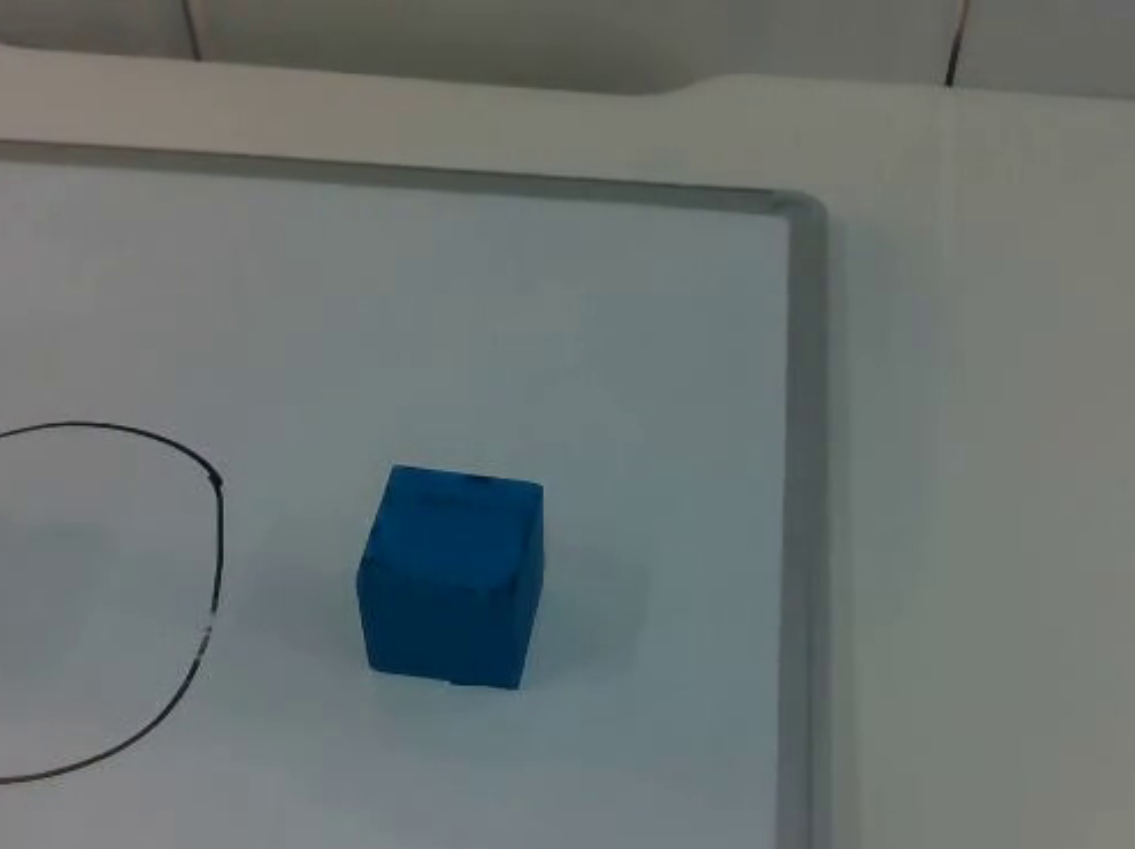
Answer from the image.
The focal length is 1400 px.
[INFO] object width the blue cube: 5.8 cm.
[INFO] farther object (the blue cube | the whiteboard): The whiteboard.
